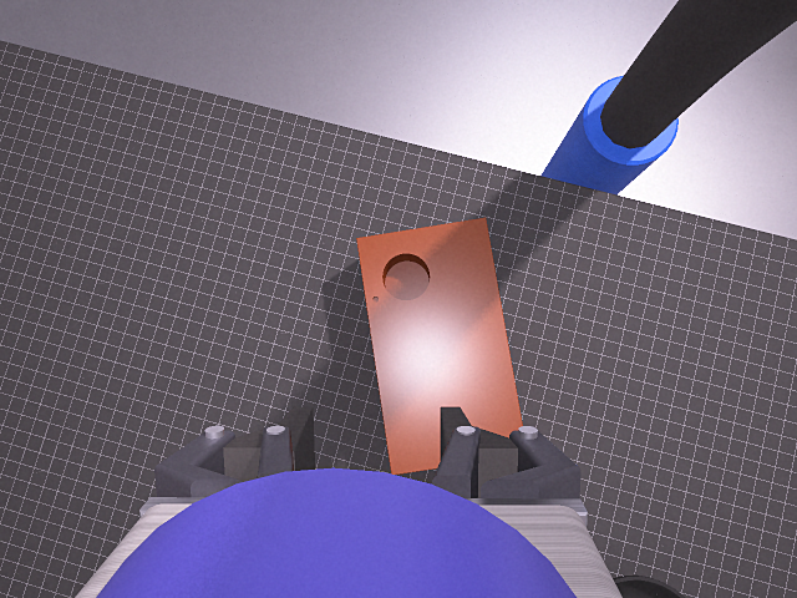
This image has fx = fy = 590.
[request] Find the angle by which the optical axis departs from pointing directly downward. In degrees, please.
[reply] Approx. 7 deg.
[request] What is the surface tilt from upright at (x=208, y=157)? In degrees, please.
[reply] Approx. 90 deg.
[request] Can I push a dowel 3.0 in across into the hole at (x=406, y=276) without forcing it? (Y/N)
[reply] N.
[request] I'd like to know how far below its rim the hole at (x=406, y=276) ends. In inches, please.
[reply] Approx. 1.4 in.
